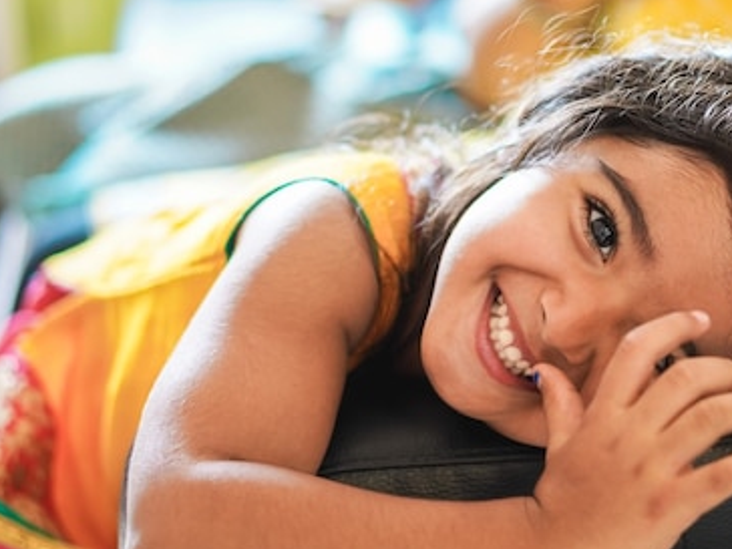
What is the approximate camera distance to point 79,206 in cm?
155

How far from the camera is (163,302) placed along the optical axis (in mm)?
1088

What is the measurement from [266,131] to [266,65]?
92 mm

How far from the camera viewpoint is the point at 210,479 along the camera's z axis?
0.77m

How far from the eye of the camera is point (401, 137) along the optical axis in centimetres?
123

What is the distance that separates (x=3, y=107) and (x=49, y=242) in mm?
541

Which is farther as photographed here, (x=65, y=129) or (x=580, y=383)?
(x=65, y=129)

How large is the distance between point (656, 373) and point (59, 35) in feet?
8.37

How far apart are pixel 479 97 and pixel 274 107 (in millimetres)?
254

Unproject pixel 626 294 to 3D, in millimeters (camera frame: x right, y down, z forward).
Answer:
(153, 12, 858)

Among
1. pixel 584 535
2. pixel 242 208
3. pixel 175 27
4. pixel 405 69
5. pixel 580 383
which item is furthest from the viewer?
pixel 175 27

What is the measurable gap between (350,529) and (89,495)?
41 centimetres

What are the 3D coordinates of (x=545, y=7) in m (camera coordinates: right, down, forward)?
(0.19, -0.29, 1.57)

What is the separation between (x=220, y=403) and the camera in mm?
817

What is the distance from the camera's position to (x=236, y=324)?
87cm

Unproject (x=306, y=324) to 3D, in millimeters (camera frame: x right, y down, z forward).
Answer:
(-36, 31, 884)

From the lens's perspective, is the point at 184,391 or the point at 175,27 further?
the point at 175,27

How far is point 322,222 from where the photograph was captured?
3.12 ft

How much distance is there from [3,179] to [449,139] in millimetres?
805

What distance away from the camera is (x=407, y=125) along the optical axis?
1.35 m

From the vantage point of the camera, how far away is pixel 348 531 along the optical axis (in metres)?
0.74

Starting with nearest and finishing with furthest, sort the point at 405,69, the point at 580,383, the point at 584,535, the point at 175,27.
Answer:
the point at 584,535
the point at 580,383
the point at 405,69
the point at 175,27

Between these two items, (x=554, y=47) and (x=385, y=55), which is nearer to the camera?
(x=554, y=47)
